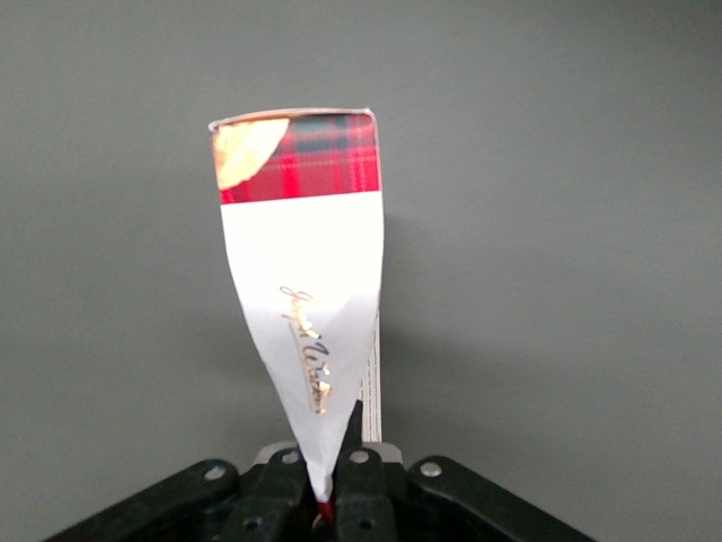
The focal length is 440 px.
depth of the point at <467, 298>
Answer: 264 millimetres.
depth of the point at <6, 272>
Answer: 268 millimetres.
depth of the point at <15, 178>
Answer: 265 millimetres.
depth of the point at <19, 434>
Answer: 273 millimetres.
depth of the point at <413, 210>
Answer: 262 millimetres.
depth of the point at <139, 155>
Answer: 264 millimetres.
